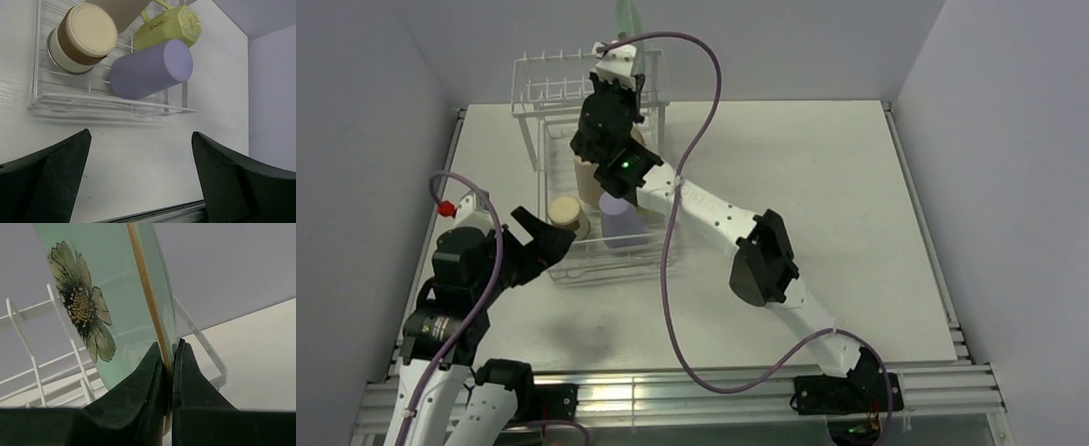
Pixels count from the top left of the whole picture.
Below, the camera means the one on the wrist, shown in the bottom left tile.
What's the camera depth reading for the spot at (246, 269)?
About 520 millimeters.
Say the depth of the spot at (46, 281).
About 431 millimeters.
The spot at (91, 409) or the spot at (226, 390), which one's closer?
The spot at (91, 409).
Out of the spot at (122, 389) and the spot at (263, 370), which one is the farther away?
The spot at (263, 370).
Find the depth of the spot at (135, 388).
About 95 millimeters.
